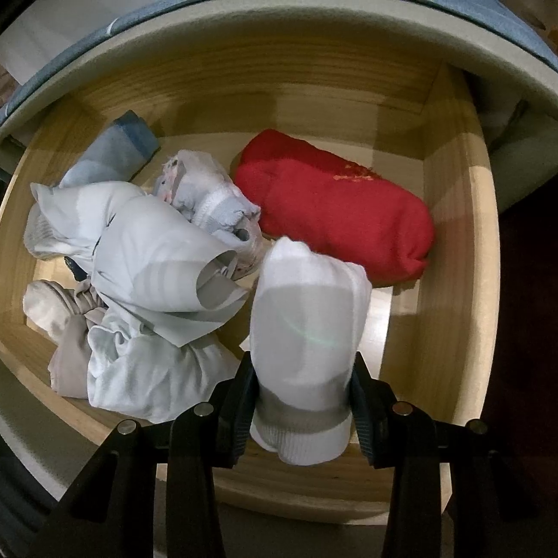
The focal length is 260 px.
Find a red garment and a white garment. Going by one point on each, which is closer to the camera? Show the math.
Red garment: at (316, 198), depth ≈ 13.2 cm
White garment: at (309, 308), depth ≈ 9.2 cm
Depths: 9.2 < 13.2
Answer: white garment
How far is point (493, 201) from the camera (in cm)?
10.2
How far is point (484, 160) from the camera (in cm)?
10.5
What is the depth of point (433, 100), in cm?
15.5
